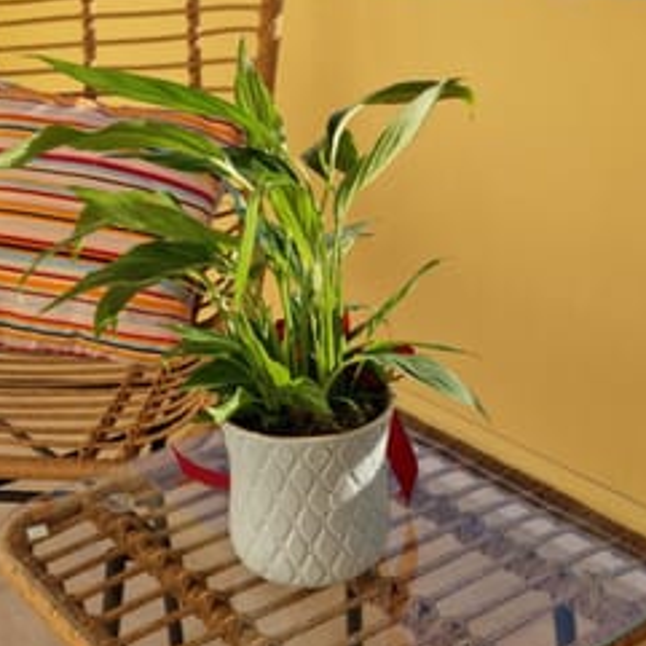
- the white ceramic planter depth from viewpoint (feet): 4
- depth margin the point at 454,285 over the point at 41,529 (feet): 2
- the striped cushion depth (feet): 6
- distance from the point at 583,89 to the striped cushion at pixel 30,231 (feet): 2
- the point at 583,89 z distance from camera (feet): 6
